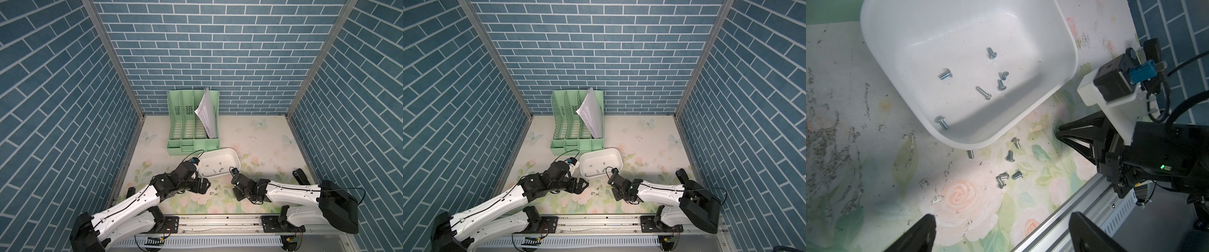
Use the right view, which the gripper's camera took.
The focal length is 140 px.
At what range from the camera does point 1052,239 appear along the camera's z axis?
254 mm

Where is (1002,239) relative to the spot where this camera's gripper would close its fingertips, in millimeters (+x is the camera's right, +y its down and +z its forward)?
(-2, 101, 120)

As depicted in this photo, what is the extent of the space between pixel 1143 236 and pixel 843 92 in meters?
0.657

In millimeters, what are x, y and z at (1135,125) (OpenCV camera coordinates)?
(182, -11, 193)

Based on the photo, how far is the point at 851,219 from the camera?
5.79 inches

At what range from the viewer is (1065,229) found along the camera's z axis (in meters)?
0.268

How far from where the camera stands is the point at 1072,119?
0.299m

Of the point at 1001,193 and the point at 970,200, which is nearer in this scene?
the point at 970,200

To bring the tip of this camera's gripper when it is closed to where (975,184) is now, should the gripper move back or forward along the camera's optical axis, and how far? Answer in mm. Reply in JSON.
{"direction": "forward", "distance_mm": 108}

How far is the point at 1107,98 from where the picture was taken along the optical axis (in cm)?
16.2

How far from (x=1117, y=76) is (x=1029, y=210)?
21.4 cm

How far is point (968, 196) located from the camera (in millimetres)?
198

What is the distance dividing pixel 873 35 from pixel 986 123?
14.3 centimetres

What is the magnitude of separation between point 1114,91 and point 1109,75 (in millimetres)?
18

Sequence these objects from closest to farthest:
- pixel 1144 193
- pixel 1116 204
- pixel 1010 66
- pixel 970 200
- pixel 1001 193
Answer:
1. pixel 970 200
2. pixel 1001 193
3. pixel 1010 66
4. pixel 1116 204
5. pixel 1144 193

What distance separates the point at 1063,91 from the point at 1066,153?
0.120 m

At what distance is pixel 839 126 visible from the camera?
5.86 inches

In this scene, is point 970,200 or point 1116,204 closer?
point 970,200

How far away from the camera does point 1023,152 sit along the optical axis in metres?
0.242

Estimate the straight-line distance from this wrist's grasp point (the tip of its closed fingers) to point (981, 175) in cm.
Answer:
11.8

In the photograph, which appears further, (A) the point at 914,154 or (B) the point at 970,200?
(B) the point at 970,200

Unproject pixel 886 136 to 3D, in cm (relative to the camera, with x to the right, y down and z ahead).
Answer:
(-13.7, 0.3, 16.5)

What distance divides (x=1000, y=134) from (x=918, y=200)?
0.127m

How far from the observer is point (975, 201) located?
0.202 m

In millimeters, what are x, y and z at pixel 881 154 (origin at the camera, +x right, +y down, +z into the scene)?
(-140, 22, 162)

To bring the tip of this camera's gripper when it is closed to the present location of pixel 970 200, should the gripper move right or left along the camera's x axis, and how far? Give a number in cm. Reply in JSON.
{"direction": "left", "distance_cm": 4.7}

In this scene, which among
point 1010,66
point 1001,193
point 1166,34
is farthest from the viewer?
point 1166,34
